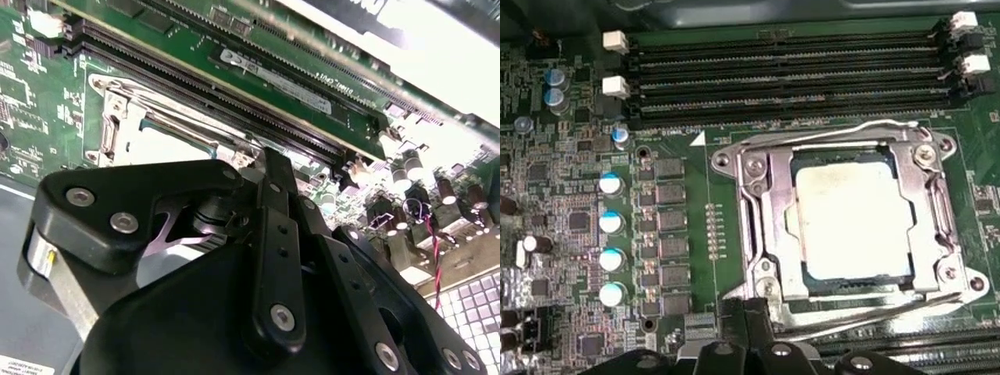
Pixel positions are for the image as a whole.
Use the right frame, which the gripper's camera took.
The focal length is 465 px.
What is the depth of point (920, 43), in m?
0.21
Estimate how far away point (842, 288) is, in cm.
17.5
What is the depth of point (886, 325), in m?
0.17
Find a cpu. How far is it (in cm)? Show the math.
Location: (854, 214)
Edge pixels: (787, 225), (913, 216)
Size in pixels = sqrt((913 - 787)^2 + (225 - 216)^2) = 126 px
Actual size ≈ 5.0 cm
Distance = focal length * actual size / size in pixels = 465 * 5.0 / 126 = 18.5 cm
